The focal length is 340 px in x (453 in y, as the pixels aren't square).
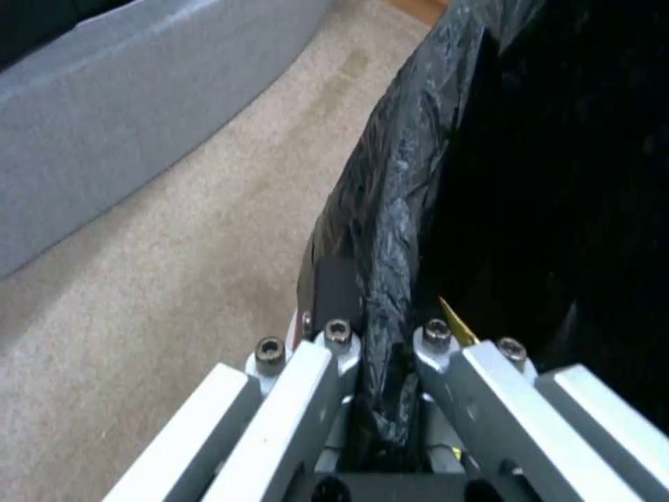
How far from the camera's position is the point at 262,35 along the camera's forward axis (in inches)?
22.79

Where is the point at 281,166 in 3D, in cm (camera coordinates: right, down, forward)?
(-9.1, -11.0, 59.0)

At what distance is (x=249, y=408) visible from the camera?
81 mm

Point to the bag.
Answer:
(397, 209)

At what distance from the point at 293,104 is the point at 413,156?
1.955ft

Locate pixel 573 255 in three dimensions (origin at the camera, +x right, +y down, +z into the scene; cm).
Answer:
(14.9, 0.2, 21.0)

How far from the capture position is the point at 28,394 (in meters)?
0.381

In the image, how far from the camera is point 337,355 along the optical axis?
0.315 feet

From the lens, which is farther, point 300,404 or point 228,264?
point 228,264

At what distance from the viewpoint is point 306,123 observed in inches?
25.47

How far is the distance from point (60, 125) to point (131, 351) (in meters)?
0.215

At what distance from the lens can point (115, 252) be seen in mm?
473

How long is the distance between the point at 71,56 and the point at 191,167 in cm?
20.4

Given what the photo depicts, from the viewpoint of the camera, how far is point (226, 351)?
439 mm

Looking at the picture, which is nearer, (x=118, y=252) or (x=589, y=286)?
(x=589, y=286)

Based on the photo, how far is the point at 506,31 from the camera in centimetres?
12.6

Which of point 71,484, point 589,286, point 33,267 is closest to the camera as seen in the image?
point 589,286

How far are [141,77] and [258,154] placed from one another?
0.202 m
